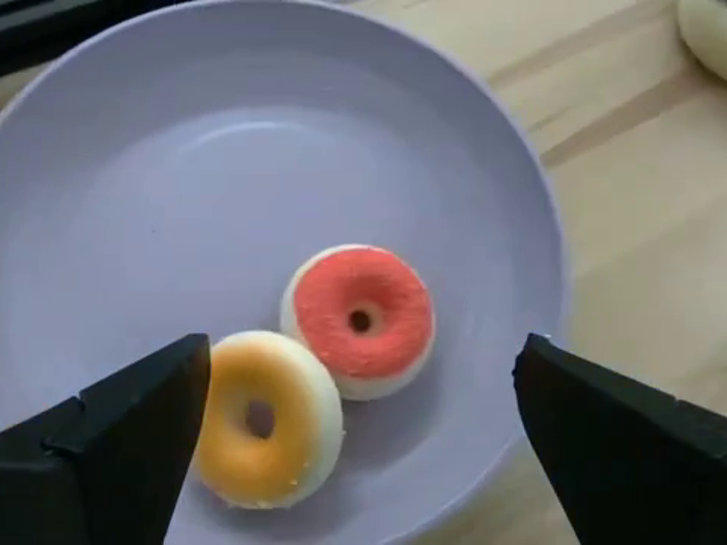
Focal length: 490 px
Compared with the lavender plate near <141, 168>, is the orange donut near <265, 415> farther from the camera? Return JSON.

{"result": false}

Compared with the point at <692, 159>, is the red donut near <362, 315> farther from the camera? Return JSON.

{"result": false}

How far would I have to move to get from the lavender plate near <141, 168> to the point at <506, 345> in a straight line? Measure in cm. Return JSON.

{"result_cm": 14.6}

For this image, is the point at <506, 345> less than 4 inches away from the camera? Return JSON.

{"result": false}

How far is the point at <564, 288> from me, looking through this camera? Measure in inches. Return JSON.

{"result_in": 6.9}

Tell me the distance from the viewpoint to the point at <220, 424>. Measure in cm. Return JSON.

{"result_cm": 13.6}

